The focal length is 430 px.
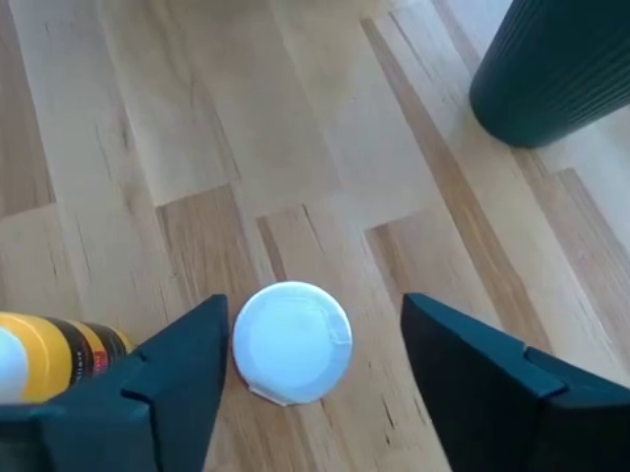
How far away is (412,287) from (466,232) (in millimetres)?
39

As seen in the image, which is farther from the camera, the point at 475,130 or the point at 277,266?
the point at 475,130

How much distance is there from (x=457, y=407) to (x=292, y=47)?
201mm

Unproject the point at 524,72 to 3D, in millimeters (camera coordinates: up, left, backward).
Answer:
(67, -85, -180)

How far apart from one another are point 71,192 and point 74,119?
0.128 feet

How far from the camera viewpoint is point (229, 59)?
22.2 centimetres

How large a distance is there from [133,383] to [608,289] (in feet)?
0.730

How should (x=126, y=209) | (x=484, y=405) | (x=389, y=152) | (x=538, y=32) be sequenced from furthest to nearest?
(x=389, y=152) > (x=126, y=209) > (x=538, y=32) > (x=484, y=405)

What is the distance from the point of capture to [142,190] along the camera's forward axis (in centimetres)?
20.0

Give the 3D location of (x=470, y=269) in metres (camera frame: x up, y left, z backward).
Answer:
(-0.016, -0.073, -0.206)

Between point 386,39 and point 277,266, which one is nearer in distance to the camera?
point 277,266

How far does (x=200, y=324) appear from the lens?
84mm

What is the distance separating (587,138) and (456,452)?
206 mm

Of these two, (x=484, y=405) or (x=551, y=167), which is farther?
(x=551, y=167)

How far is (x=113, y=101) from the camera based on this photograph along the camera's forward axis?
8.27 inches

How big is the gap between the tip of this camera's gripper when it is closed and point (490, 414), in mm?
47

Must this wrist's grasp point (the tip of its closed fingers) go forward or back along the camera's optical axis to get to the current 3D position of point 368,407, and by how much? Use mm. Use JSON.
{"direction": "forward", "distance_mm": 76}

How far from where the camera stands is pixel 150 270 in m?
0.191

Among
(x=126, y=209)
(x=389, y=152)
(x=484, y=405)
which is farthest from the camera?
(x=389, y=152)

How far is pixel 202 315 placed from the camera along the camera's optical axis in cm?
8.8

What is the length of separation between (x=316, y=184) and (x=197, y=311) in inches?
5.06

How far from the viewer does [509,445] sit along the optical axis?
0.068 meters

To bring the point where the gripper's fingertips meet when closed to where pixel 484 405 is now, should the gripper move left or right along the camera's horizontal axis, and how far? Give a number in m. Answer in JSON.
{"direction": "right", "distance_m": 0.027}

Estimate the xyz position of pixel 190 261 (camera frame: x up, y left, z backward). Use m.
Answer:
(-0.012, 0.058, -0.194)

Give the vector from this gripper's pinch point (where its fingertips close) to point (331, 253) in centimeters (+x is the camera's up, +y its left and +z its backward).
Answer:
(1.0, -0.5, -9.1)

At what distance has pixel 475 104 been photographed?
223 mm

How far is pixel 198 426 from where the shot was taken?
0.079 m
